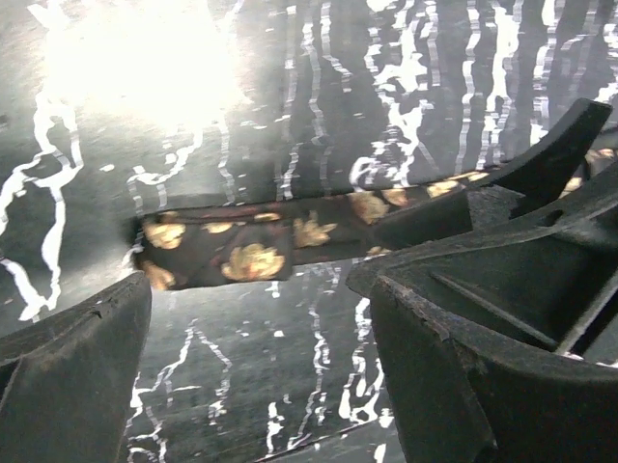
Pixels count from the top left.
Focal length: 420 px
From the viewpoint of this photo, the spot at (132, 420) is 23 cm away.
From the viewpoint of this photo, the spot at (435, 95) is 31 cm away.
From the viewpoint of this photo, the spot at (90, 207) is 20 cm away.
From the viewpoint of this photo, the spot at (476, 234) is 17 cm away.
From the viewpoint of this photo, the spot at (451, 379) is 9 cm away.
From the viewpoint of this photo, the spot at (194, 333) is 25 cm away.
